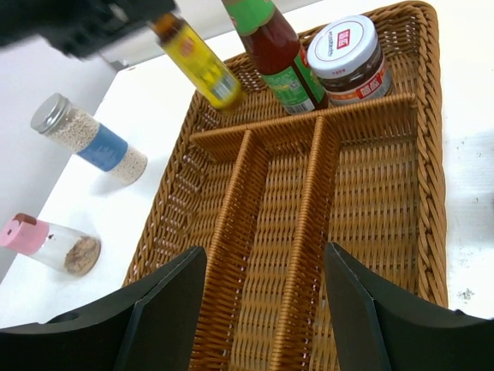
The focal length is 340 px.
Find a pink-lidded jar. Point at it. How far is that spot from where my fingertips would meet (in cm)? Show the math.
Where the fingertips would meet: pixel (264, 251), depth ≈ 14.9 cm
Pink-lidded jar: pixel (67, 249), depth ≈ 45.9 cm
Forward = object depth − fingertip depth = 45.9 − 14.9 = 31.0 cm
Right of the fingertips ≈ -28.1 cm
Down from the fingertips ≈ 3.8 cm
Total distance = √(forward² + right² + down²) = √(31.0² + (-28.1)² + 3.8²) = 42.0 cm
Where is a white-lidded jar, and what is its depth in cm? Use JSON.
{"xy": [57, 119], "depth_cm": 42.9}
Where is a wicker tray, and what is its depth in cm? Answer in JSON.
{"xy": [261, 183], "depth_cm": 37.8}
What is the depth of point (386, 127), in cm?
31.5
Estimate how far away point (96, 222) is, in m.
0.535
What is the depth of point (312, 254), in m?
0.284
